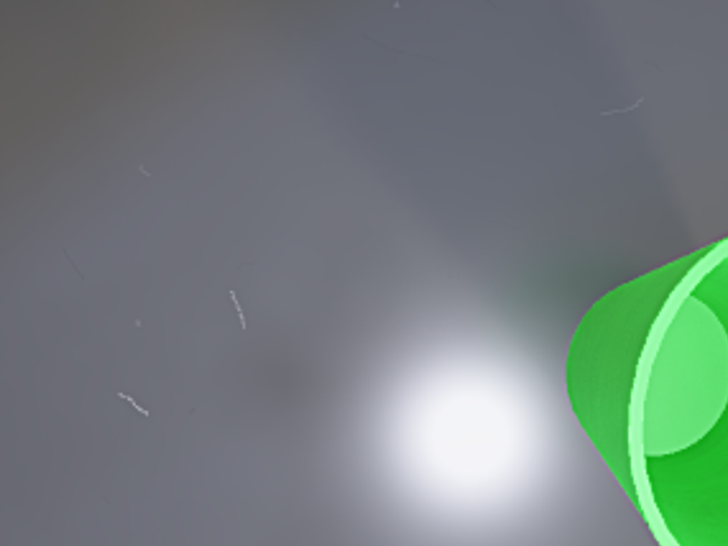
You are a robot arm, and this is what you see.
[request] Is the spot at (x=621, y=179) nearer than 0.1 meters to the camera or not? Write 1 for yes and 0 for no.
[reply] 0
[request] Between the spot at (x=187, y=526) and the spot at (x=37, y=3), how far is it? Reply in plain English.
[reply] Best guess: 0.186 meters.
[request] Judge whether the spot at (x=187, y=526) lies more than 0.6 meters away from the camera. Write 1 for yes and 0 for no.
[reply] 0
[request] camera to the spot at (x=453, y=253) distance pls
Reply in plain English.
[reply] I'd say 0.267 meters.
[request] Guess how far the spot at (x=532, y=59) is from the lens. Reply in plain English.
[reply] It's about 0.269 meters away.
[request] Not the pixel distance, the real one: how far is the spot at (x=481, y=343) from the spot at (x=461, y=452)? Reply in plain English.
[reply] Straight line: 0.036 meters.
[request] Where along the depth axis is the spot at (x=37, y=3), counting from the camera? Reply in plain English.
[reply] The camera is 0.268 meters from the spot at (x=37, y=3).
